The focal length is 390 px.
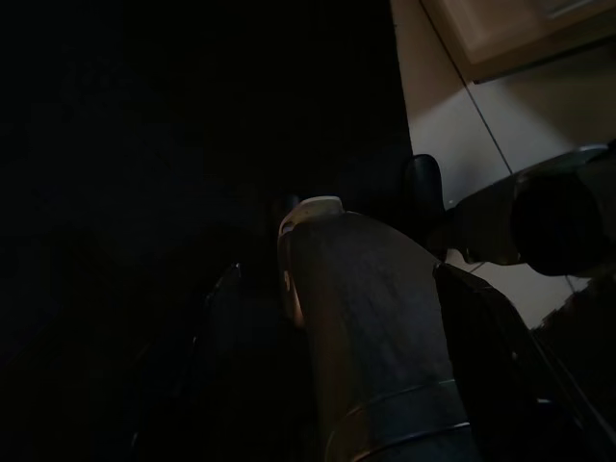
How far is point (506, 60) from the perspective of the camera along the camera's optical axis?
0.528 m

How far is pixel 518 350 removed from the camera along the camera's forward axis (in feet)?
0.237

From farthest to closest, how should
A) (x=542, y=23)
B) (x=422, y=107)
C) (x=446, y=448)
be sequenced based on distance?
(x=422, y=107) > (x=542, y=23) > (x=446, y=448)

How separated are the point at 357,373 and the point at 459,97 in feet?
1.982

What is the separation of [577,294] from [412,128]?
1.487 ft

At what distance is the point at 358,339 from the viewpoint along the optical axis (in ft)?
0.415

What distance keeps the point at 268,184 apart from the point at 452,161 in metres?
0.308

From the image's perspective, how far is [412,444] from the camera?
96mm

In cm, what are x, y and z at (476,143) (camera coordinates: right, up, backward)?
(27.5, 14.5, -63.8)

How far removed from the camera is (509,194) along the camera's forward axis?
33.1cm

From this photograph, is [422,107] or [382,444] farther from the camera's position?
[422,107]

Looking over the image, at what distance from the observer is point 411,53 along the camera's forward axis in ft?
1.934

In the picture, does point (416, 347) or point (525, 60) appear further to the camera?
point (525, 60)

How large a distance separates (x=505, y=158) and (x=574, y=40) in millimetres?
262

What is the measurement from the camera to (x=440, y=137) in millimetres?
627

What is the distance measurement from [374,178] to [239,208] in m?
0.216

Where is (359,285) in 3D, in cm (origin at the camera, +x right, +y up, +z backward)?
(1.8, -2.1, -14.8)

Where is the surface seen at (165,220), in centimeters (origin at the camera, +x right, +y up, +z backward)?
(-21.1, 1.5, -55.4)

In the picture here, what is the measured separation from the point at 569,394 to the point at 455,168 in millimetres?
621

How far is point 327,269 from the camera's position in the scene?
0.171 metres

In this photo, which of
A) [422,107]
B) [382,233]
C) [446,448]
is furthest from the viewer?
[422,107]

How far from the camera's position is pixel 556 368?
6.9 centimetres

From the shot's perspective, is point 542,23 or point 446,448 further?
point 542,23
